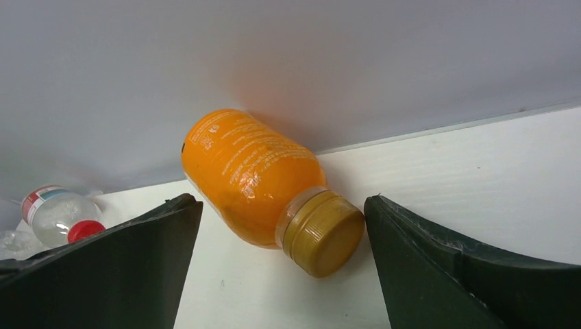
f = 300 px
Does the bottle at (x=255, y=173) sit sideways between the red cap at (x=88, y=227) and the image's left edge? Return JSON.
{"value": "no"}
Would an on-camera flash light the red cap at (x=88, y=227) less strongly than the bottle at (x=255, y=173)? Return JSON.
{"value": "yes"}
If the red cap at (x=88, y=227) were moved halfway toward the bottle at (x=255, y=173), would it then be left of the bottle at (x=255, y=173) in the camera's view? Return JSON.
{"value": "yes"}
